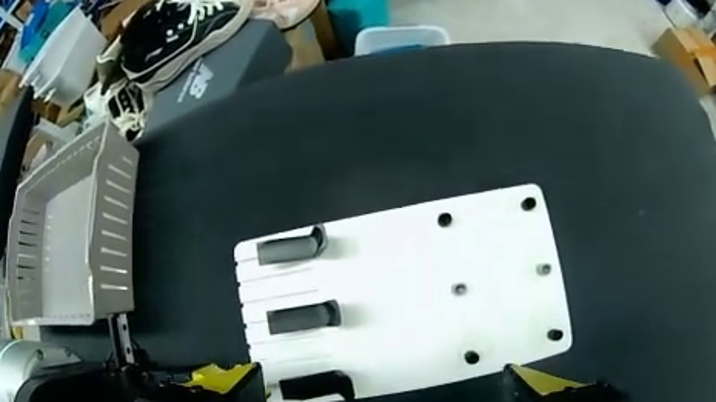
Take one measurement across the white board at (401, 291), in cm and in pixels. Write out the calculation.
True size ≈ 15.8 cm
Edges: (387, 212), (418, 388)
Size in pixels = √((418 - 387)² + (388 - 212)²) = 179 px
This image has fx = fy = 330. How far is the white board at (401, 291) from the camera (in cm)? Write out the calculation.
Depth = focal length × true size / size in pixels = 330 × 15.8 / 179 = 29.1 cm
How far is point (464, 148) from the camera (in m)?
0.30
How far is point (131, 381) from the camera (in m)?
0.14
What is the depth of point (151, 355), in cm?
29.8
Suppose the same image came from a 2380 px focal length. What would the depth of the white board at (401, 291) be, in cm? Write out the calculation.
Depth = focal length × true size / size in pixels = 2380 × 15.8 / 179 = 210.1 cm
